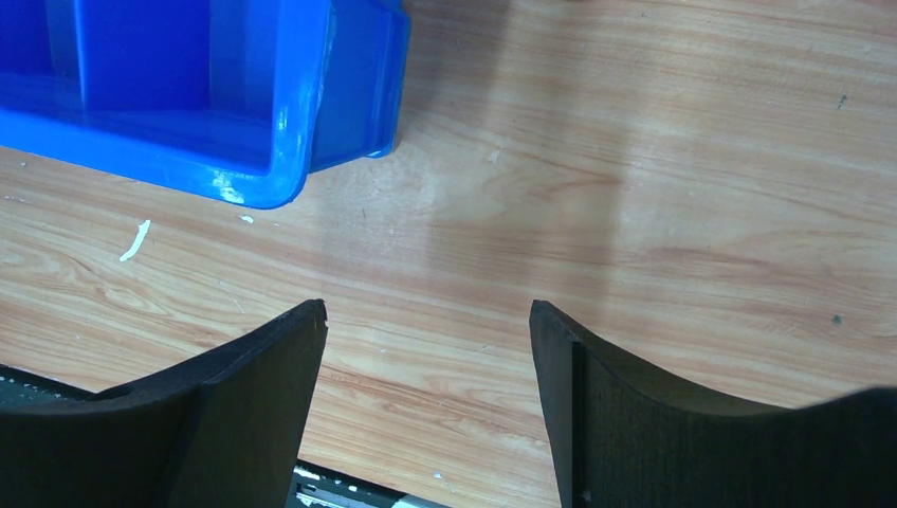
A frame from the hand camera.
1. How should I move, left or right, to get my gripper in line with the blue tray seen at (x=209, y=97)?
Left.
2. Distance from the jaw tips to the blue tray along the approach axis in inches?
3.8 in.
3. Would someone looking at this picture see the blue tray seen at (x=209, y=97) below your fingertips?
No.
